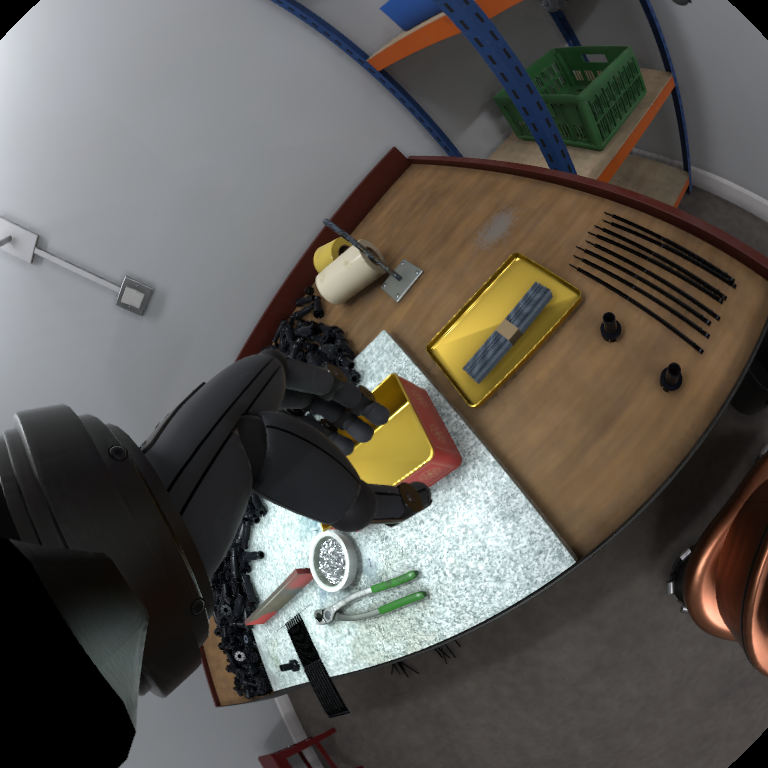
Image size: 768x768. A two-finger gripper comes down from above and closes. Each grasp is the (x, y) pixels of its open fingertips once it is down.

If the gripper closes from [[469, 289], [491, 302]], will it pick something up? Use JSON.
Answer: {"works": true}

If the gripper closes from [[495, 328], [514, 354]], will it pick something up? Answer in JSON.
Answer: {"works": true}

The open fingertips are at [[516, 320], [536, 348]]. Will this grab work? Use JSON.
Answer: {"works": false, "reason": "finger_hits_object"}

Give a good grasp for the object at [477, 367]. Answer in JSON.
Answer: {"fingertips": [[485, 333], [532, 343]]}

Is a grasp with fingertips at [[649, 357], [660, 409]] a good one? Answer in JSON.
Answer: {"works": false, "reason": "slips"}

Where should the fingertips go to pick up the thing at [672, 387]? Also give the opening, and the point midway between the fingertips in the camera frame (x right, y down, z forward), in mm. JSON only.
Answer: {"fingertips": [[650, 372], [689, 390]], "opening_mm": 45, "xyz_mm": [263, -2, 200]}

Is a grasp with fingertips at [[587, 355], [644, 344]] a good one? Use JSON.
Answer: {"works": false, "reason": "misses"}

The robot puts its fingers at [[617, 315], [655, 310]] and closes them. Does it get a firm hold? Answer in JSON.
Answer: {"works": false, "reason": "finger_hits_object"}

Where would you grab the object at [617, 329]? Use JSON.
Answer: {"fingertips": [[591, 334], [631, 328]]}

